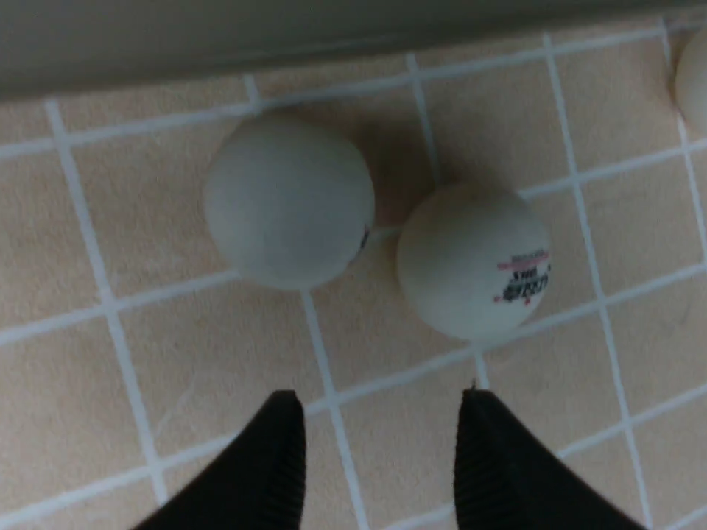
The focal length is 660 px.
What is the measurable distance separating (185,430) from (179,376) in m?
0.01

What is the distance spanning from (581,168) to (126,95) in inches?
5.45

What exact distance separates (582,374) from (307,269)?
111mm

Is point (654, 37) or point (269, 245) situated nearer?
point (269, 245)

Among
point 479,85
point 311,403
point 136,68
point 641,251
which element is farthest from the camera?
point 641,251

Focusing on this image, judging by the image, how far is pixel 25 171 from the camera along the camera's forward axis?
157 mm

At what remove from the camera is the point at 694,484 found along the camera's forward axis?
0.23 m

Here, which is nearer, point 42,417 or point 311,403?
point 42,417

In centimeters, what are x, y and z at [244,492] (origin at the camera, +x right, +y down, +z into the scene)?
(-1.3, 2.8, 8.2)

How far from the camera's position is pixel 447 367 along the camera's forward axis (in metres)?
0.20

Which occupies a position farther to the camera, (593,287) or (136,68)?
(593,287)

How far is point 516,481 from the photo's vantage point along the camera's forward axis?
0.08m

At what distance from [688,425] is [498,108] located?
12.9 cm

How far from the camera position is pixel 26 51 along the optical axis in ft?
0.25

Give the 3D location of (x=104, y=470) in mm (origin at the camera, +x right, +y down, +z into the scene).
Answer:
(-60, 49, 161)

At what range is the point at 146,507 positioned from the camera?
164 mm

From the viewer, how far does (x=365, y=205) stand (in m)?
0.15

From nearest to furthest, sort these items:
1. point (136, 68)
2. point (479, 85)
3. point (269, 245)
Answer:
point (136, 68)
point (269, 245)
point (479, 85)

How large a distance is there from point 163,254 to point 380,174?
63mm

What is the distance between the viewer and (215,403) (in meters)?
0.17

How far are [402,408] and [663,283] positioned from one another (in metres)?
0.10

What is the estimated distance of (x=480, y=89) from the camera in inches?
7.91

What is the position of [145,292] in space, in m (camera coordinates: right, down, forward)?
(-0.051, 0.007, 0.165)
